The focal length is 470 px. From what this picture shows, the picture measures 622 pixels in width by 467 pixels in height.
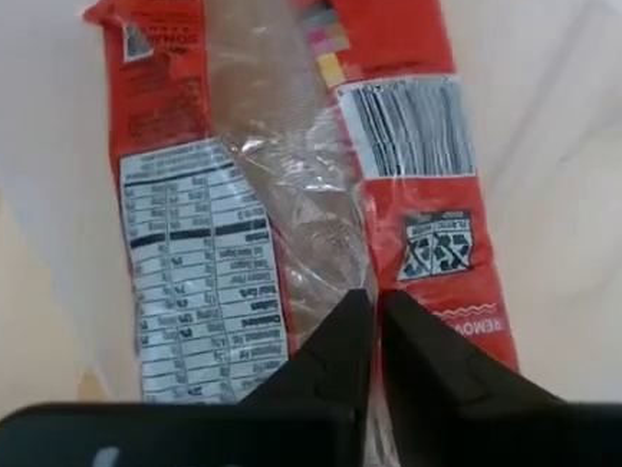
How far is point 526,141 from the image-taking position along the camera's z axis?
172 mm

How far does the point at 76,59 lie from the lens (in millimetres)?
159

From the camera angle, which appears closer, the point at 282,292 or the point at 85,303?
the point at 282,292

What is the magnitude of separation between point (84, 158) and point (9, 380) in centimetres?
10.0

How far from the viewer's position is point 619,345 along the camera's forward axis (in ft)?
0.663

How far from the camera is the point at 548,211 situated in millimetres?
182

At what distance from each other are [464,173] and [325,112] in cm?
3.6

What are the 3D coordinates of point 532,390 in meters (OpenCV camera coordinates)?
(0.030, 0.021, 0.063)

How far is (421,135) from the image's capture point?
0.108 meters

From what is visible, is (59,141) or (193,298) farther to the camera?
(59,141)

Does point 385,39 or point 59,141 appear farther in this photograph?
point 59,141

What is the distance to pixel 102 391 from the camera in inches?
7.63

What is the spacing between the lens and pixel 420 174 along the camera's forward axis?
0.108m

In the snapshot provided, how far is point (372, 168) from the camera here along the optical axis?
106 millimetres

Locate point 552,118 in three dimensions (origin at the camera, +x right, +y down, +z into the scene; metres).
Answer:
(0.090, -0.043, 0.170)

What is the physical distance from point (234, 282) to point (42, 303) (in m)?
0.117

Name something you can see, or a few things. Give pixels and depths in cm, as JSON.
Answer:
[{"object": "red popcorn bag", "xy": [298, 186], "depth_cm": 10.8}]

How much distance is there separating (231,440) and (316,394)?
2.8cm
